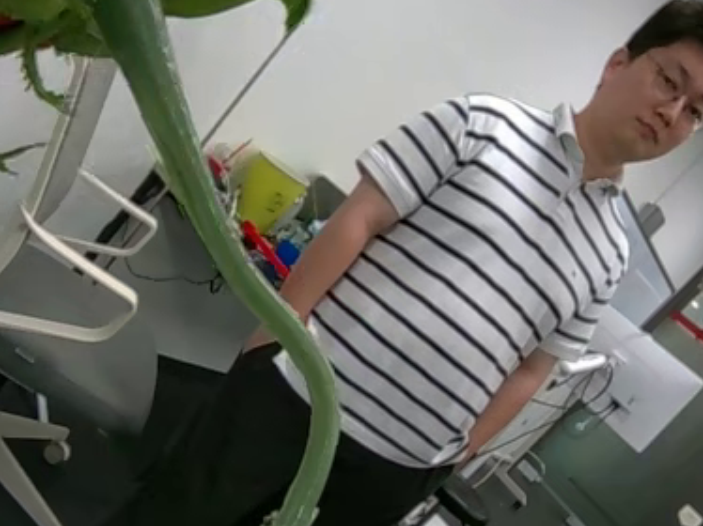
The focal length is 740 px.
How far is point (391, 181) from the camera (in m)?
1.15
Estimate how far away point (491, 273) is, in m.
1.14
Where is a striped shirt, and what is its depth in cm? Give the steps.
Position in the image: (495, 235)
Edge pixels: (363, 157), (527, 353)
Size in pixels = √((527 - 363)² + (353 - 157)²) = 256 px
Real size ≈ 41.6 cm
Distance from the camera = focal length · real size / size in pixels = 740 · 41.6 / 256 = 120.2 cm
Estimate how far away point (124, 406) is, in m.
1.48
